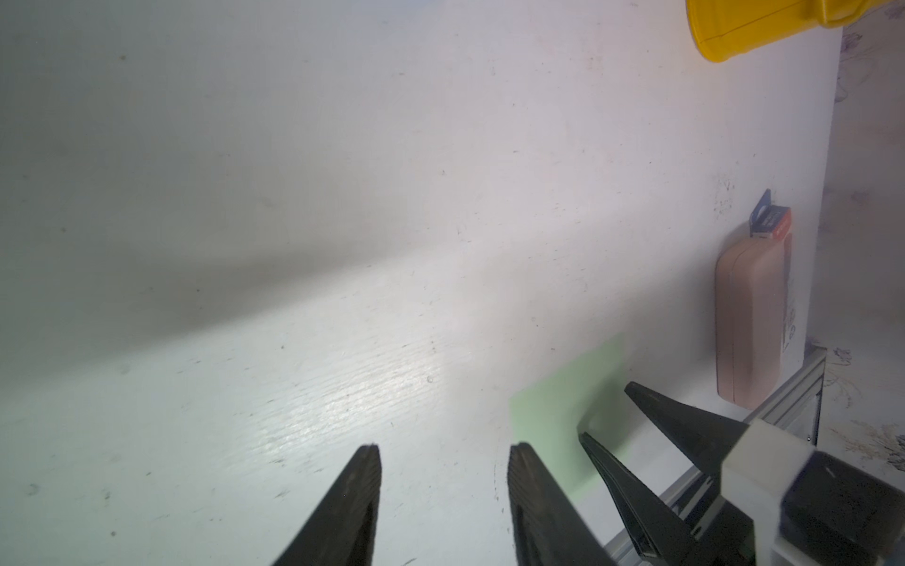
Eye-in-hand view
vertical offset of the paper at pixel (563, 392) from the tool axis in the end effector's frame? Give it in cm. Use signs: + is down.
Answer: 8.8
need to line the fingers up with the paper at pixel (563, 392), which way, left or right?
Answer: right
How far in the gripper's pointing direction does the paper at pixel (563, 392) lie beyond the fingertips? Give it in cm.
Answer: 11.1
